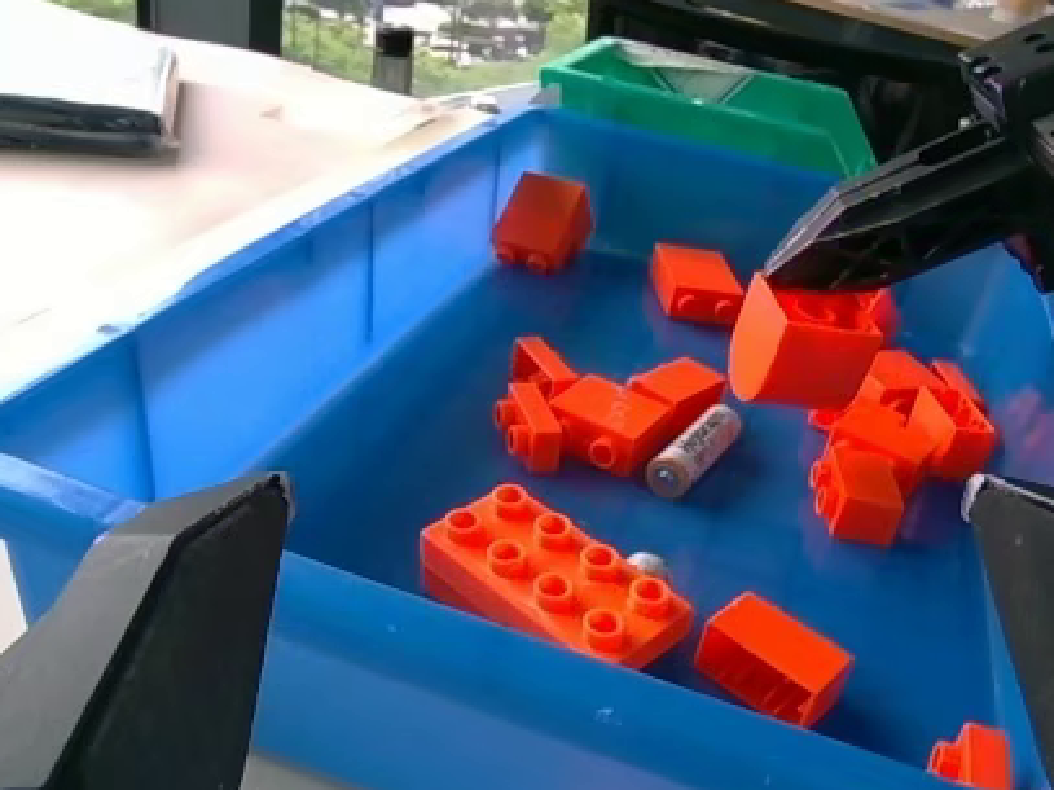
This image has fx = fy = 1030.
The hollow orange toy brick seen at <804, 340> measures 3 cm across.
The hollow orange toy brick seen at <804, 340> has a depth from the camera of 29 cm.
